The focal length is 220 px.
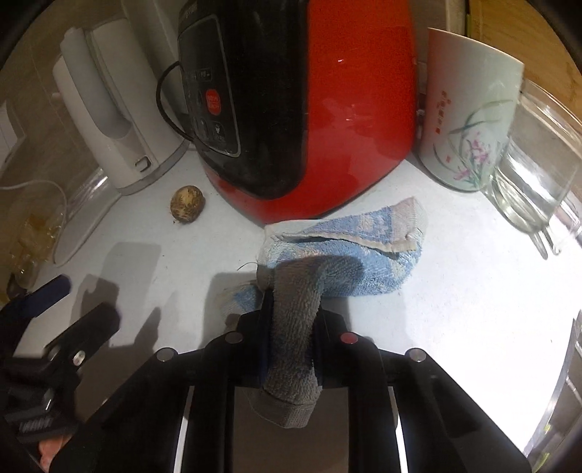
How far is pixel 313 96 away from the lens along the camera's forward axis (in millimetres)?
98

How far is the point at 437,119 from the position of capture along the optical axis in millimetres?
134

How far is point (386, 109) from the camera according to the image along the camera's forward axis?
0.425ft

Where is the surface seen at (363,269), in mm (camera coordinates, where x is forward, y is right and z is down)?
(117, 40, 16)

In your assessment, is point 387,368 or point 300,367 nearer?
point 387,368

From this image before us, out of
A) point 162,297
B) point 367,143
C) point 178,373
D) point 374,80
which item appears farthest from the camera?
point 162,297

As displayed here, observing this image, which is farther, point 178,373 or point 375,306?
point 375,306

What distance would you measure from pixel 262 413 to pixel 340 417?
4.7cm

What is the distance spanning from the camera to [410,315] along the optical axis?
0.392 feet

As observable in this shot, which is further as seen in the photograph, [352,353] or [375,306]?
[375,306]

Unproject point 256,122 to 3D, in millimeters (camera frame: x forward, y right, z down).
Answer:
(109, -18, -63)

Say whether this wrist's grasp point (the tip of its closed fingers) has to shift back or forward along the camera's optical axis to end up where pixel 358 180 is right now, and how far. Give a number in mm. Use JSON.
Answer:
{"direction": "forward", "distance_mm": 24}

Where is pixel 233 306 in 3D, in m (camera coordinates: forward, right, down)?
(0.144, -0.038, 0.045)

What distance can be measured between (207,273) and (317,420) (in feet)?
0.428

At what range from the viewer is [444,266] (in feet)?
0.430

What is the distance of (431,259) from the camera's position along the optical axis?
0.136m

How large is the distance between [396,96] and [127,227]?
312 mm

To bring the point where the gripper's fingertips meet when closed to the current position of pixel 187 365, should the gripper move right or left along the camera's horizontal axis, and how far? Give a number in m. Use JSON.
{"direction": "left", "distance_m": 0.038}

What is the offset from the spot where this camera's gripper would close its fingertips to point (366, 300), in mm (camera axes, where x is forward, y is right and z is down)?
(2, 47, 2)

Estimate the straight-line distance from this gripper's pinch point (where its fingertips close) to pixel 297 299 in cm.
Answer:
2.7

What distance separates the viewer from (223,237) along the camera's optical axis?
183 millimetres

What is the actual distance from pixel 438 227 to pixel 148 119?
13.31 inches

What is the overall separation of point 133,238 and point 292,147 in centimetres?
20.9

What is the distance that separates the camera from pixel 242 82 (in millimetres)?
94

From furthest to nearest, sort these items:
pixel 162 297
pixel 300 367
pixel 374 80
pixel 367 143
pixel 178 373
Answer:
pixel 162 297 > pixel 367 143 > pixel 374 80 > pixel 300 367 > pixel 178 373

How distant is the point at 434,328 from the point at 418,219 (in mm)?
70

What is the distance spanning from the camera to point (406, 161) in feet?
0.636
